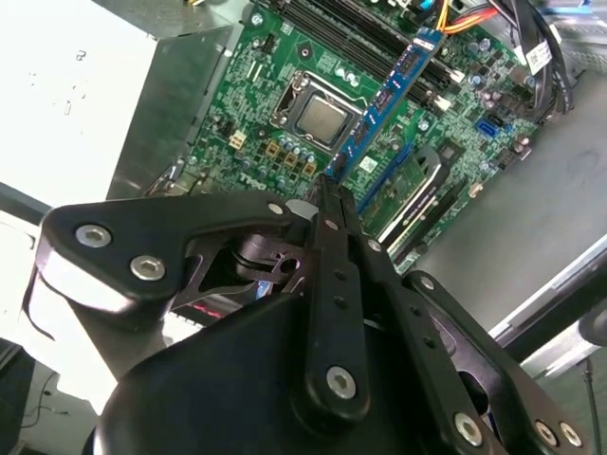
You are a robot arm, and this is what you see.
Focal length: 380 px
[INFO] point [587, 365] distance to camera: 453 millimetres
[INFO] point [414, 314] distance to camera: 99 millimetres
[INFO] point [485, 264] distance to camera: 295 millimetres
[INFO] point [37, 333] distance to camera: 84 millimetres
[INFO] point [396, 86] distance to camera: 166 millimetres
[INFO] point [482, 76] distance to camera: 290 millimetres
